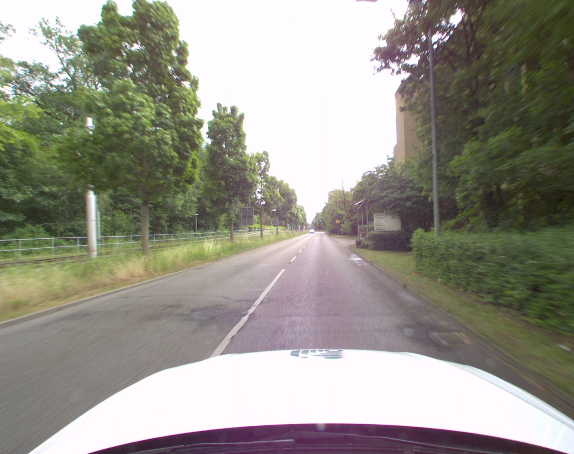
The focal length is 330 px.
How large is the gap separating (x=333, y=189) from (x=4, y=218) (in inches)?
1641

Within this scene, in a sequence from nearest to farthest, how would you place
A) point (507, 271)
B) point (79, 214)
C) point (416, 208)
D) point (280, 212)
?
point (507, 271) < point (416, 208) < point (79, 214) < point (280, 212)

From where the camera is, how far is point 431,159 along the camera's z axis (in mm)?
9304

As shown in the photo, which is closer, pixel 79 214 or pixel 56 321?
pixel 56 321

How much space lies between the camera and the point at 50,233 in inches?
1156

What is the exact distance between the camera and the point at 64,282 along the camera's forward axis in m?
8.41

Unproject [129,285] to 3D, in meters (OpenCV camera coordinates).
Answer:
(-4.34, 1.62, 9.47)

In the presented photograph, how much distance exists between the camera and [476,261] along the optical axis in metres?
6.13

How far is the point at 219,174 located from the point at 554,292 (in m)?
22.5

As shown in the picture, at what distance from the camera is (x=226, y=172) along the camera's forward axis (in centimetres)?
2432

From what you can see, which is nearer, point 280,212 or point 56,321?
point 56,321

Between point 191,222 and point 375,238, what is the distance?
4062 cm

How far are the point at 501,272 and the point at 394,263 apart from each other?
7.46m

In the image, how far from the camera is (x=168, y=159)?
473 inches

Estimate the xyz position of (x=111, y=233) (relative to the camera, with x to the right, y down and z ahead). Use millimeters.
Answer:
(-17640, 638, 34657)

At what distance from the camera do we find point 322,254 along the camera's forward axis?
19808mm

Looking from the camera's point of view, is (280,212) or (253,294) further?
(280,212)

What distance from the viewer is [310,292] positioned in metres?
7.98

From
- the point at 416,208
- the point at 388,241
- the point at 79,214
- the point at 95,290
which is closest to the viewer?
the point at 95,290

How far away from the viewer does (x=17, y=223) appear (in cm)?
2719

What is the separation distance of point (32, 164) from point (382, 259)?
2835 centimetres

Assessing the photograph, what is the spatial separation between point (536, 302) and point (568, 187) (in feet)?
7.25

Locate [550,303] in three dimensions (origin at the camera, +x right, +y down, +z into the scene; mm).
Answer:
(3682, 1047, 4261)
